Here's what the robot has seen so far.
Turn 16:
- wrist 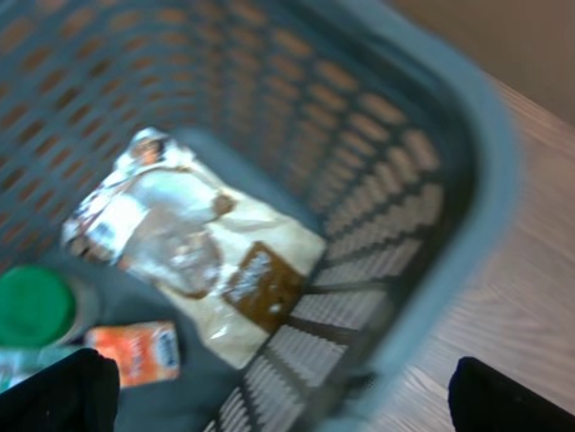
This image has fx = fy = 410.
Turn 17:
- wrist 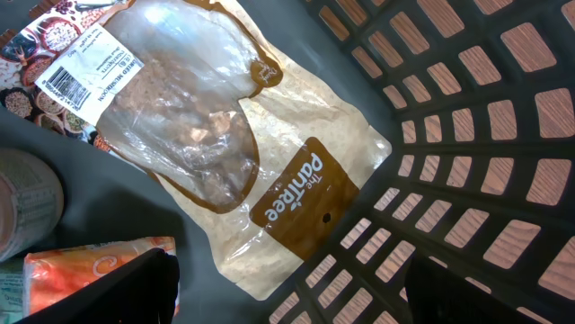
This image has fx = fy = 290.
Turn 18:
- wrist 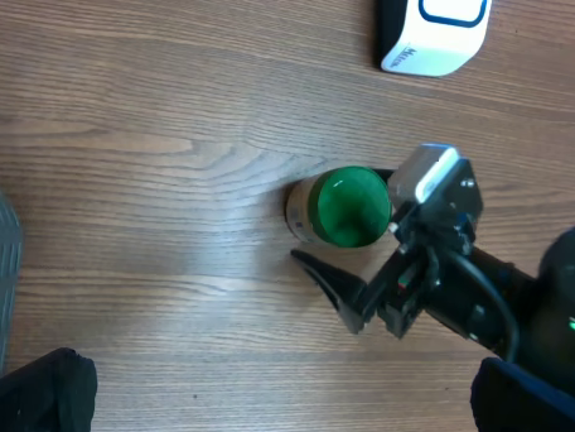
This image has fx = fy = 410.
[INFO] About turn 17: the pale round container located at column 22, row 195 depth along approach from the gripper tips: 58 millimetres
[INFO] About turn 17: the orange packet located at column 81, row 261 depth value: 157 millimetres
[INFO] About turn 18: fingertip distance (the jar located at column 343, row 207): 238 millimetres
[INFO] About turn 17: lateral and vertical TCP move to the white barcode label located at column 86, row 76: left 115 millimetres, up 44 millimetres
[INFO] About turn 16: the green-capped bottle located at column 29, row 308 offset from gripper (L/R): left 199 millimetres
